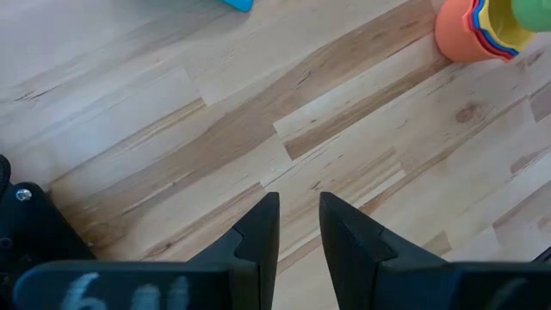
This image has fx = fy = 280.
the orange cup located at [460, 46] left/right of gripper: Right.
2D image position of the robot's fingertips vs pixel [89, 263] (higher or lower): Higher.
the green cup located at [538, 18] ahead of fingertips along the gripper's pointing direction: 15.9cm.
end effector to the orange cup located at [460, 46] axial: 21.9cm.
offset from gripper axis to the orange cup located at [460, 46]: Right: 18.3cm; up: 6.6cm.
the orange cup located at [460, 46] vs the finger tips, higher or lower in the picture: Higher.
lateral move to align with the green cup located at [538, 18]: Right: 20.5cm.
